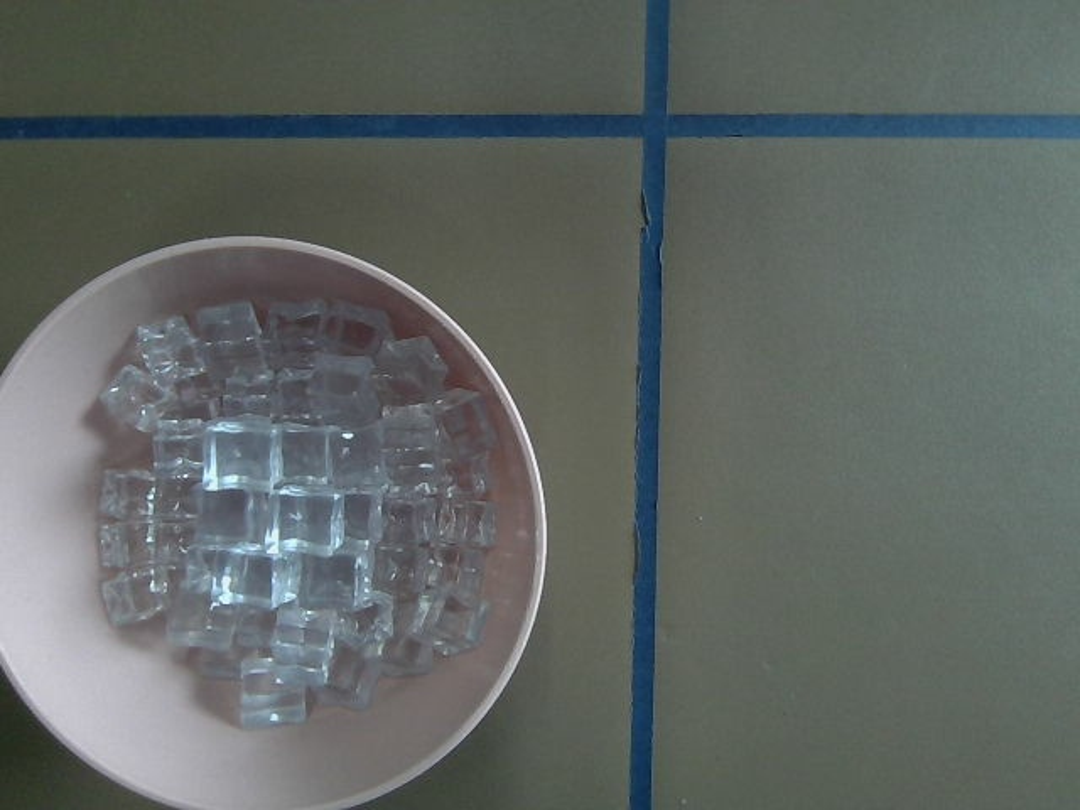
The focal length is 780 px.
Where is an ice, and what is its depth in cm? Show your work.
Pixel: (132, 397)
Edges: (114, 380), (159, 418)
Size in pixels = √((159 - 114)² + (418 - 380)²) = 59 px
Physical size ≈ 2.2 cm
Distance from the camera = focal length · physical size / size in pixels = 780 · 2.2 / 59 = 29.1 cm
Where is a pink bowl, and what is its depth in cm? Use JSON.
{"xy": [110, 691], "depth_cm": 29.8}
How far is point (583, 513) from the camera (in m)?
0.359
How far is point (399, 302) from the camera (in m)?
0.280
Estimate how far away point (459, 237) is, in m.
0.354
